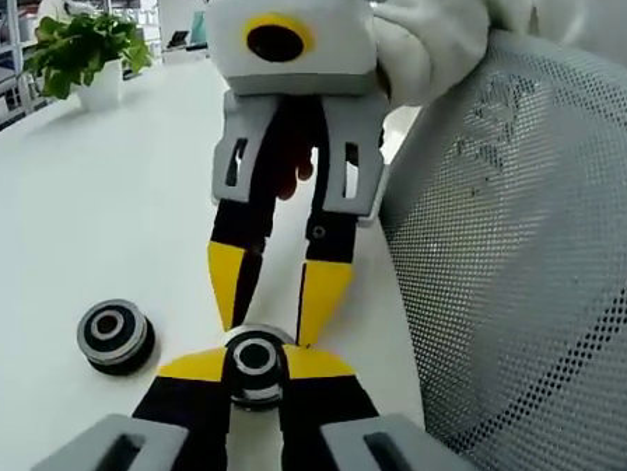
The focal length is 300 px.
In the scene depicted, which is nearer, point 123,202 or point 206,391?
point 206,391

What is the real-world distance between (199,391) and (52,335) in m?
0.145

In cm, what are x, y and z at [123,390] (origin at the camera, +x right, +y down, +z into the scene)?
(-9.5, 8.5, 11.7)

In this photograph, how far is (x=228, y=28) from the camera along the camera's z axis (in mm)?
92

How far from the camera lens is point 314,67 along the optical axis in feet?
0.379

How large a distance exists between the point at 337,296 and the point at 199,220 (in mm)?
151

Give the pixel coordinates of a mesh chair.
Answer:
(554,237)

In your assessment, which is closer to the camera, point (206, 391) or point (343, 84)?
point (206, 391)

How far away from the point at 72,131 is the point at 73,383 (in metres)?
0.625

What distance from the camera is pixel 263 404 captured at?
0.390 ft

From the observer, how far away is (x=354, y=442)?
5.4 cm

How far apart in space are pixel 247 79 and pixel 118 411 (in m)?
0.182

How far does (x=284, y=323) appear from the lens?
0.165 metres

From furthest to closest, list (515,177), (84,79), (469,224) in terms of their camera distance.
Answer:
(84,79), (469,224), (515,177)

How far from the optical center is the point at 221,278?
0.476 feet

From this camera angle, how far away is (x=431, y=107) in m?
0.241

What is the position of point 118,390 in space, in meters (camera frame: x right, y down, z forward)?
(-0.099, 0.085, 0.116)

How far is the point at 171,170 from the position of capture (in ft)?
1.009
